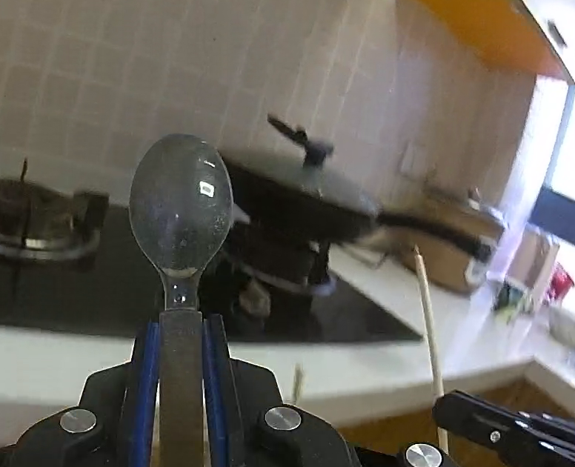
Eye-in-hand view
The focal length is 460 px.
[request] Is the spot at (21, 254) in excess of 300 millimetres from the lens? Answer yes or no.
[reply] yes
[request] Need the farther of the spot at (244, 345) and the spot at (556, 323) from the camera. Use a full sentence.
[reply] As for the spot at (244, 345) and the spot at (556, 323), the farther away is the spot at (556, 323).
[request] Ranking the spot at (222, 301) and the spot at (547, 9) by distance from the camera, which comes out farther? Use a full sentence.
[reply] Comparing the spot at (547, 9) and the spot at (222, 301), the more distant object is the spot at (547, 9).
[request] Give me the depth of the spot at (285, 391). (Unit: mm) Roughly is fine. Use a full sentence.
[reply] The depth of the spot at (285, 391) is 424 millimetres.
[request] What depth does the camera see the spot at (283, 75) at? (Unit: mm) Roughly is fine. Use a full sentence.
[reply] Seen from the camera, the spot at (283, 75) lies at a depth of 967 millimetres.
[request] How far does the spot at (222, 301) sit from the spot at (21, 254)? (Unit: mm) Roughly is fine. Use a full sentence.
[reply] The distance separating the spot at (21, 254) and the spot at (222, 301) is roughly 244 millimetres.
